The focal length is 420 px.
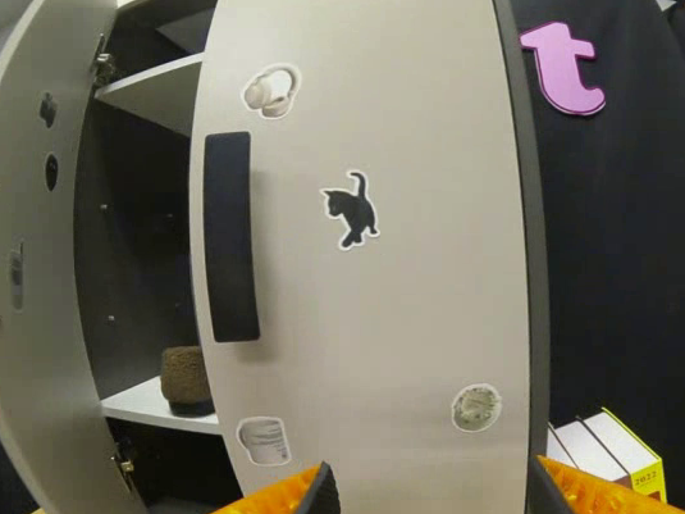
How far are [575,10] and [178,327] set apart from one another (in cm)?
123.0

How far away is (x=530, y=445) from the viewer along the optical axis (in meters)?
0.313

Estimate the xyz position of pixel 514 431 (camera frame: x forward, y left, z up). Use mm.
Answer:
(309, -146, -177)

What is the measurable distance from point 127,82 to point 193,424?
0.493m

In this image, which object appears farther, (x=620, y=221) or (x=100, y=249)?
(x=620, y=221)

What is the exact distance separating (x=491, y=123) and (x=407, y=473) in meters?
0.345

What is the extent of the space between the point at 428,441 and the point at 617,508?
245 millimetres

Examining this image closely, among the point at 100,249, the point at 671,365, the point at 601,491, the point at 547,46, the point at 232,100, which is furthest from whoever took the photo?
the point at 547,46

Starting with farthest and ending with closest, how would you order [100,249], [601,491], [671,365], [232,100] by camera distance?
[671,365]
[100,249]
[232,100]
[601,491]

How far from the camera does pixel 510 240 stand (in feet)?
1.000

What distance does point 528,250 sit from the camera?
12.18 inches

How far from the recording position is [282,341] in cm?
29.6

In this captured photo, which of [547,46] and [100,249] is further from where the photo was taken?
[547,46]

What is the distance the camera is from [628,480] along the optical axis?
10.70 inches

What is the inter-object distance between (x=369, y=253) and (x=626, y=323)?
2.342ft

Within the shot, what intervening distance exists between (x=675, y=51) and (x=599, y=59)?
0.791ft

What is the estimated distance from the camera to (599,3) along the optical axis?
0.741 m

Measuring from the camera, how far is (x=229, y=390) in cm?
29.5

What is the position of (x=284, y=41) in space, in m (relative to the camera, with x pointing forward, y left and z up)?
(0.291, 0.056, 0.198)

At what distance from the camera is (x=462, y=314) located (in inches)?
11.94

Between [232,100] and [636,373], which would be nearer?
[232,100]

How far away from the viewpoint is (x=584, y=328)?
0.728 metres

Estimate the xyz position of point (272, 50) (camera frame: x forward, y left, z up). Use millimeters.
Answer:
(291, 65, 188)
